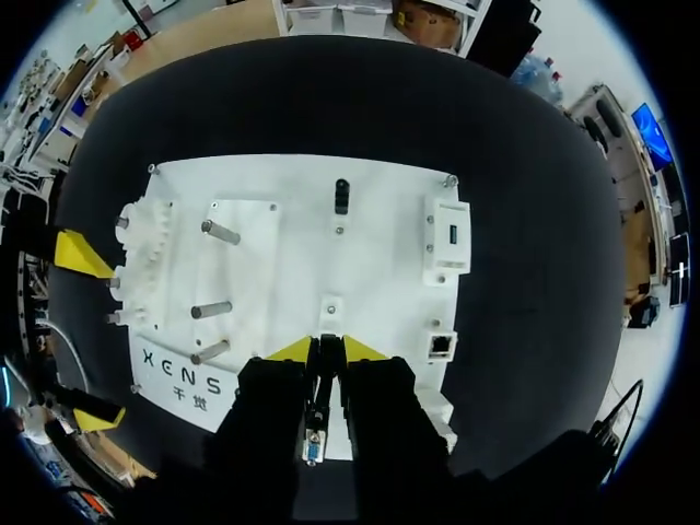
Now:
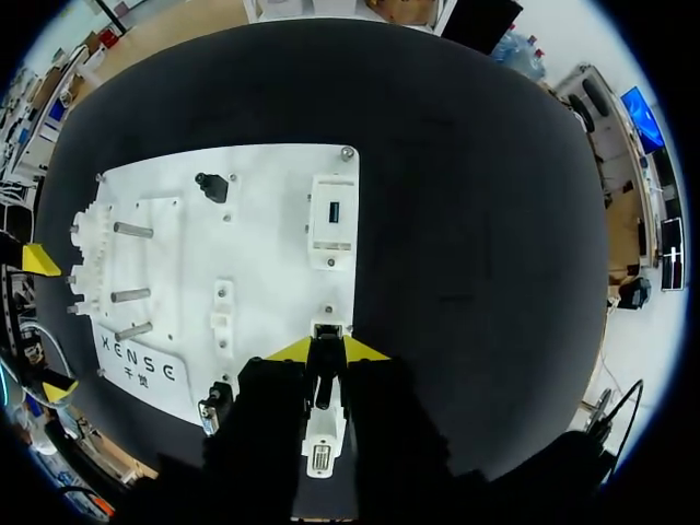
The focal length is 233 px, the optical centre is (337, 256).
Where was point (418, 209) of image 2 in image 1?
[500, 235]
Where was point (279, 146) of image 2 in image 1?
[387, 165]
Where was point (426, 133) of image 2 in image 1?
[501, 167]
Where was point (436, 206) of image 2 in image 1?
[512, 232]
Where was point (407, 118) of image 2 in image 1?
[486, 152]
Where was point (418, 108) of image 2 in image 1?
[493, 143]
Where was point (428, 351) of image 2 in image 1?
[502, 358]
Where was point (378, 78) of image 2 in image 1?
[459, 110]
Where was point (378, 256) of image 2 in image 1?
[473, 275]
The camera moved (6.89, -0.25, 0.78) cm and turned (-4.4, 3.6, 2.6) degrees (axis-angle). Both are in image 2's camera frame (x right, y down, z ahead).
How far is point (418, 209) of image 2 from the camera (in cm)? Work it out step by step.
Match in image 1: (500, 235)
Lens distortion: too large to triangulate
Estimated depth: about 16.4 cm
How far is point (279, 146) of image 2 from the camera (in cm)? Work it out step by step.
Match in image 1: (387, 165)
Lens distortion: too large to triangulate
Estimated depth: about 15.8 cm
